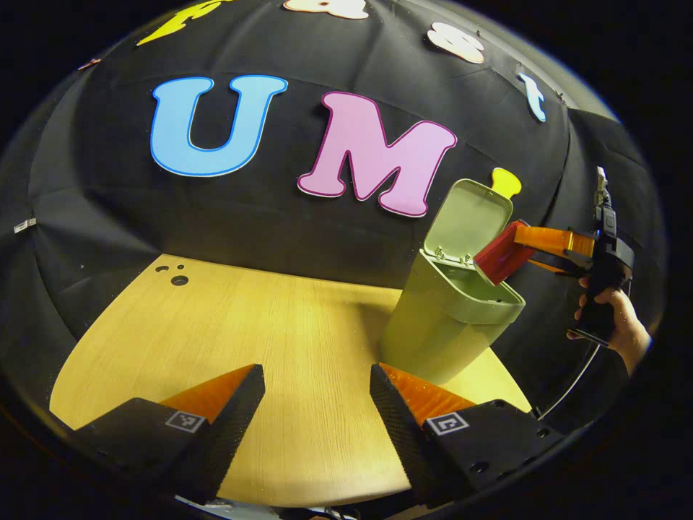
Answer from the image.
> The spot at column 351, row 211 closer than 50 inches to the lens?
Yes.
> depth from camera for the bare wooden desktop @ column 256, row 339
It's about 45.1 centimeters away.
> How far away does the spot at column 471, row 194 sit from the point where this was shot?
Maybe 40.4 centimeters.
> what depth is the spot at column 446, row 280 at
Depth: 34.1 centimeters.
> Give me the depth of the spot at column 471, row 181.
Its depth is about 38.1 centimeters.
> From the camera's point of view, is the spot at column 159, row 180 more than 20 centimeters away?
Yes.
